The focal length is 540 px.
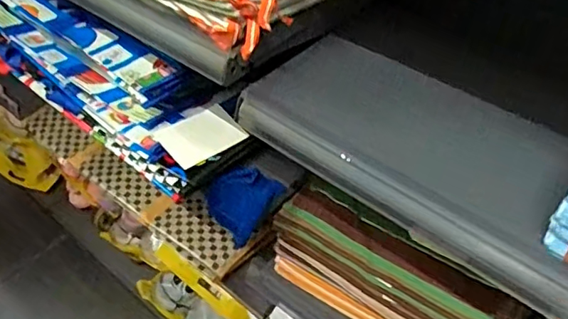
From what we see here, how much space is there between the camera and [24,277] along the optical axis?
174.2 centimetres

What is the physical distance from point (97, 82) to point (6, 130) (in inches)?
34.33

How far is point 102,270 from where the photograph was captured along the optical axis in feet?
5.17

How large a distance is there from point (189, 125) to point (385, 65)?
1.057 ft

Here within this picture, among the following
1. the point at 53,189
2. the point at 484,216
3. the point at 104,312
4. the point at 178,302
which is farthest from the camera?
the point at 53,189

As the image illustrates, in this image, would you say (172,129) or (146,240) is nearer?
(172,129)

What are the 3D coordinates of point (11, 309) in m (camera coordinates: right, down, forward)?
(-0.866, 0.475, 1.698)

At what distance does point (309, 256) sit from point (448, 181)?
25.4 cm

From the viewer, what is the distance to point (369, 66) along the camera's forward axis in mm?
647

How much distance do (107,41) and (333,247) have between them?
45.7 cm

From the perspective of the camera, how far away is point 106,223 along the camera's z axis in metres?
1.48

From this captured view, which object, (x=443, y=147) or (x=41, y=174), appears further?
(x=41, y=174)

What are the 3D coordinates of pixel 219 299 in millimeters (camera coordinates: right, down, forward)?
(-148, 321, 1230)

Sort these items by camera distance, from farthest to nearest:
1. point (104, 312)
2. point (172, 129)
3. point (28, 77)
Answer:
point (104, 312)
point (28, 77)
point (172, 129)

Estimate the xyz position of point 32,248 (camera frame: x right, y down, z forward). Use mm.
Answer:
(-834, 294, 1774)

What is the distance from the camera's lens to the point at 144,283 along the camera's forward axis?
4.322ft

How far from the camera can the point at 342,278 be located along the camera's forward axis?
2.489 feet

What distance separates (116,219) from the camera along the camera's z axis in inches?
57.28

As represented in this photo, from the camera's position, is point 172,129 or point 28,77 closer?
point 172,129

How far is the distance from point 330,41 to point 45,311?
1416mm

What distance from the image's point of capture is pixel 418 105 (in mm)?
639

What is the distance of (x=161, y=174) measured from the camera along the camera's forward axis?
2.594 feet

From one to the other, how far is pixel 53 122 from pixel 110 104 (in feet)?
1.63
